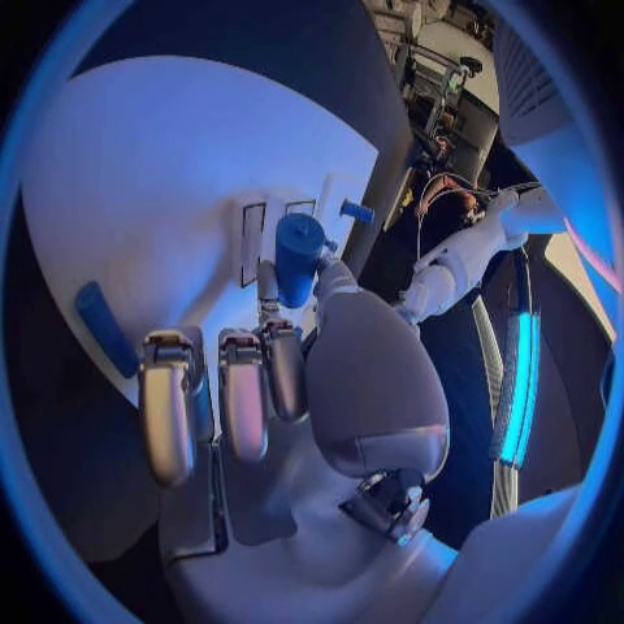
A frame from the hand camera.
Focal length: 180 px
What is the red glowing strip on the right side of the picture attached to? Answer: The glowing strip is blue, not red.
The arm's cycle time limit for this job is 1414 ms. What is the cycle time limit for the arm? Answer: The cycle time limit is 1414 ms.
How far is the point at (252, 190) from where the picture was taken in m? Tell me briefly. Answer: The point at (252, 190) is at a depth of 0.108 m.
Find the distance between the point at (371, 150) and the camera. Answer in m. Answer in a sentence. Answer: The distance between the lens and the point at (371, 150) is 0.223 m.
What's the camera depth reading for the point at (200, 224) in m? Answer in a sentence. Answer: From where the picture was taken, the point at (200, 224) is about 0.089 m away.
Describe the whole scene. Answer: A grey robot hand reaches over a pale, curved-looking work surface and holds a cylindrical object between its fingers. Other cylinders lie on the surface, and a second white robot arm is visible on the right. The background is dark and cluttered, with cables and equipment near the top.
Which one is more in the foreground, the point at (196, 204) or the blue peg near (354, 212)? Answer in a sentence. Answer: Of the two, the point at (196, 204) and the blue peg near (354, 212), the one nearest the camera is the point at (196, 204).
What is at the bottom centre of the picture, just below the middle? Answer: It is part of a robot hand, with a smooth grey thumb-like segment.
